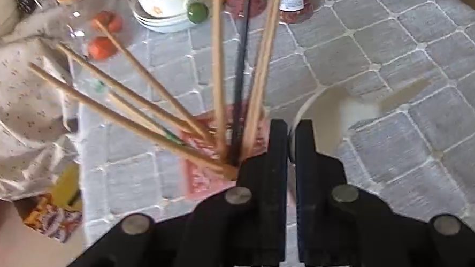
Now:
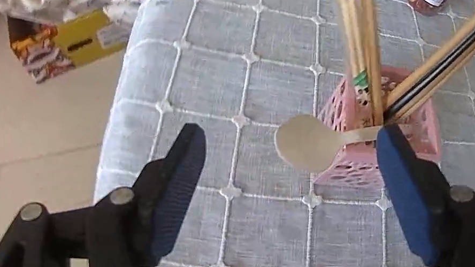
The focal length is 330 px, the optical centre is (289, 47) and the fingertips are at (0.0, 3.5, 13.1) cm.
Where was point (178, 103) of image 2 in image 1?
[116, 210]
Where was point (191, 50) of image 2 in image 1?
[112, 166]
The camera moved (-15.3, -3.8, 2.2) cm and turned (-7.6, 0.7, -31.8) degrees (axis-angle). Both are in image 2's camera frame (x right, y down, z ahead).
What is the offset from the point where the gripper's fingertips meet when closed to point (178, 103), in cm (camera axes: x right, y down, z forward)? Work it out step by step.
Same point in image 1: (116, 210)
Lens distortion: too large to triangulate
Estimated depth ≈ 29.2 cm
Right of the camera ≈ -10.4 cm
Down from the camera ≈ 5.3 cm
Offset = (right, down, depth) - fingertips = (-10.4, 5.3, 29.2) - (0.0, 3.5, 13.1) = (-10.4, 1.8, 16.1) cm
Between the fingers? no
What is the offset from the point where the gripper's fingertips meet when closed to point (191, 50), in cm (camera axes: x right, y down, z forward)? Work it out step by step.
Same point in image 1: (112, 166)
Lens distortion: too large to triangulate
Estimated depth ≈ 32.6 cm
Right of the camera ≈ -10.1 cm
Down from the camera ≈ 0.4 cm
Offset = (right, down, depth) - fingertips = (-10.1, 0.4, 32.6) - (0.0, 3.5, 13.1) = (-10.1, -3.1, 19.5) cm
Between the fingers? no
